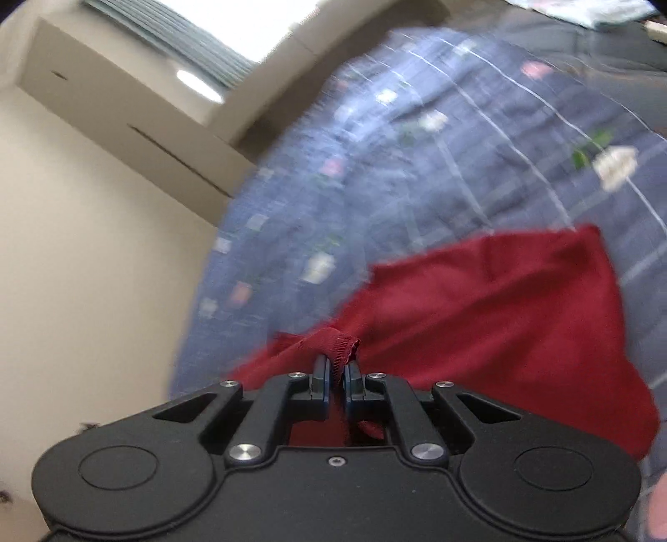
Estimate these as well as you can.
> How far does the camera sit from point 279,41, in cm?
114.6 cm
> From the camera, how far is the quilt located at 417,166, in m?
0.363 m
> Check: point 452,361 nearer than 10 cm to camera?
no
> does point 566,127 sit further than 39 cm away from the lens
no
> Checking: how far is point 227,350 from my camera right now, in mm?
501 mm
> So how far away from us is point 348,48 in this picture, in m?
1.281 m
